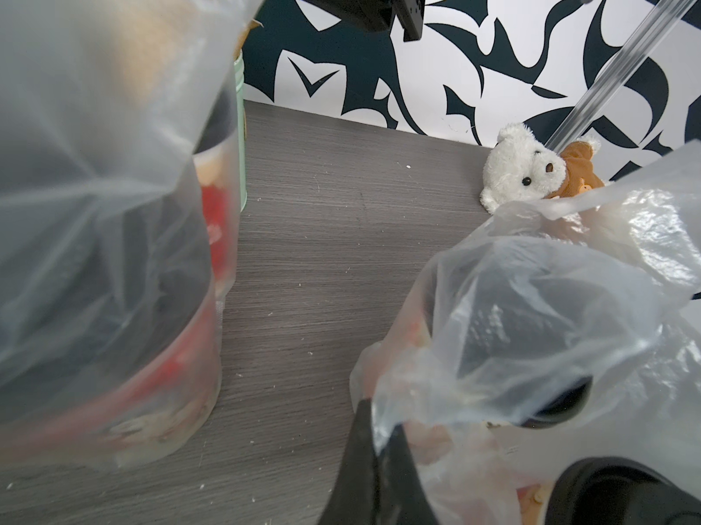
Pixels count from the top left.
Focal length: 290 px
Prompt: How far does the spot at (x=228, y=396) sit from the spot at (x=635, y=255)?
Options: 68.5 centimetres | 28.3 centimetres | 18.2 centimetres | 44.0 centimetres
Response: 28.3 centimetres

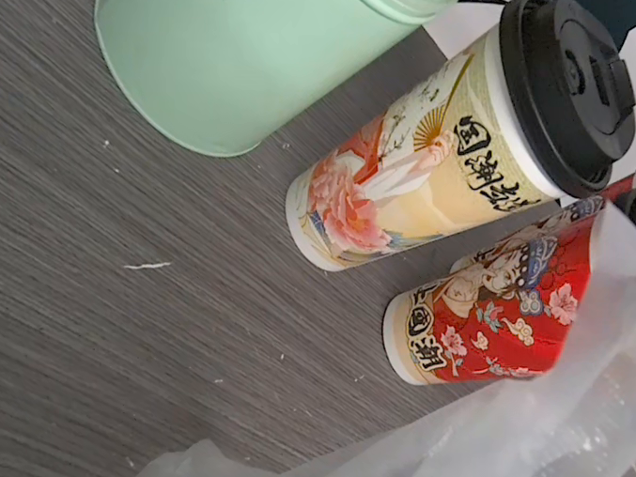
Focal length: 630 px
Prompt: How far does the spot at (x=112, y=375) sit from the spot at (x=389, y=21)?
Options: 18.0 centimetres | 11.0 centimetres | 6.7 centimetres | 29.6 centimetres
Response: 18.0 centimetres

